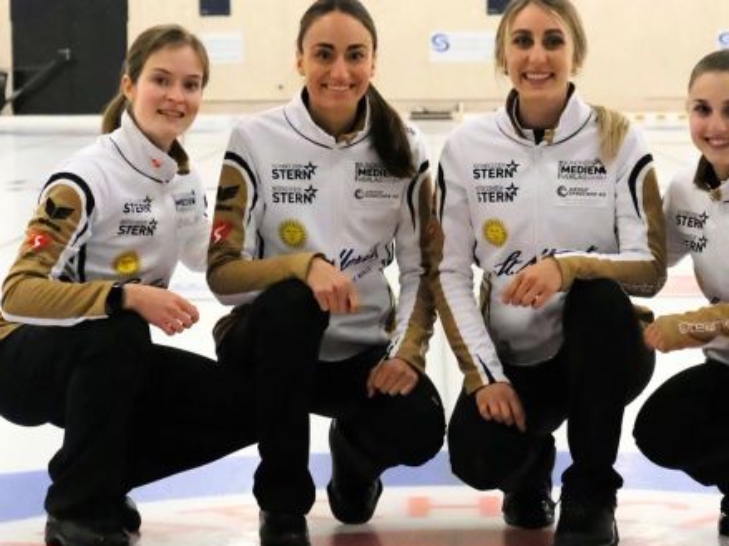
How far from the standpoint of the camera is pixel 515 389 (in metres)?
3.23

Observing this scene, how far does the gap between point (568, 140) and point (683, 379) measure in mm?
504

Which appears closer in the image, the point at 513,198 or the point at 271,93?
the point at 513,198

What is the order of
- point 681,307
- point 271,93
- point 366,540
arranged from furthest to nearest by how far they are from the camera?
point 271,93, point 681,307, point 366,540

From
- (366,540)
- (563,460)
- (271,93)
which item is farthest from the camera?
(271,93)

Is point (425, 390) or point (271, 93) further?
point (271, 93)

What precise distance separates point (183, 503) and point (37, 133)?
58.2 feet

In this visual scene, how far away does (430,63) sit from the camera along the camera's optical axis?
2522cm

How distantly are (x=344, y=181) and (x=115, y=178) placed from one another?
431 mm

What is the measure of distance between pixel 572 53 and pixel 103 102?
2255 cm

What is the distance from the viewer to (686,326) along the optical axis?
3.05m

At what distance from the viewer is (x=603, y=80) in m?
25.2

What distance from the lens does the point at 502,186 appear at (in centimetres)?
328

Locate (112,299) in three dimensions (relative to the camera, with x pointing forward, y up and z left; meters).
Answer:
(3.04, -0.05, 0.44)

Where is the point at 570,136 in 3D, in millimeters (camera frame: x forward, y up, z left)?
(3269, 259, -391)

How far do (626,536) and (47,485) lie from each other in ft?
4.11

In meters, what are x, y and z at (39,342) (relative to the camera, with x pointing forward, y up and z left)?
(3.12, -0.12, 0.58)

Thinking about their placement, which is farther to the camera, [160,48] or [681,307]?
[681,307]

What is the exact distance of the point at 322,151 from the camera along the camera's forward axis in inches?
130

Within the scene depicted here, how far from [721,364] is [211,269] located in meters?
0.97

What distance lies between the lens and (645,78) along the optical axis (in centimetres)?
2514

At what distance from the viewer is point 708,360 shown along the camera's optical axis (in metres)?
3.26

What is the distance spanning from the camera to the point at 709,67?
3.15 m
